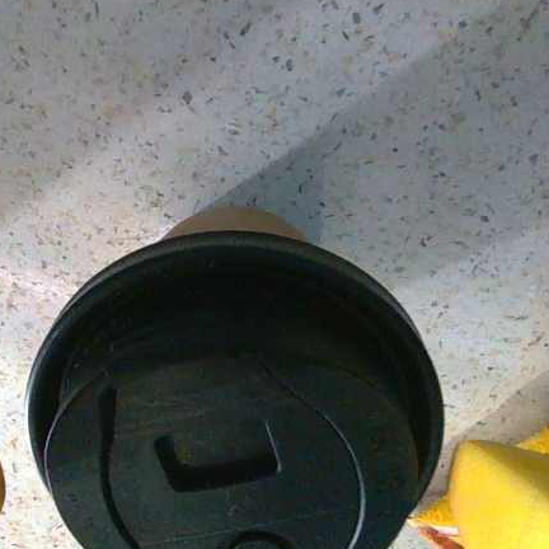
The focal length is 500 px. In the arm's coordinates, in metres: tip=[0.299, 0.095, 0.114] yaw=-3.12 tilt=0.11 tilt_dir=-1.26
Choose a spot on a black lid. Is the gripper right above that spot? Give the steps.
Black lid: pixel (235, 394)
Where the gripper would land: (224, 464)
Gap right in the picture ~ 0.002 m
Gap up in the picture ~ 0.017 m
Picture right, in the arm's axes = (cos(yaw), sin(yaw)) = (cos(-3.12), sin(-3.12)) = (-1.000, -0.022)
Picture up, in the arm's axes = (-sin(yaw), cos(yaw)) = (0.022, -1.000)
Move = gap right * picture right + gap up * picture up = 0.002 * (-1.000, -0.022) + 0.017 * (0.022, -1.000) = (-0.002, -0.017) m
Target = tip + move = (0.299, 0.095) + (-0.002, -0.017) = (0.297, 0.078) m
Distance to move = sqrt((-0.002)**2 + (-0.017)**2) = 0.017 m
Lined up (within 0.02 m)? 0.017 < 0.02, so yes
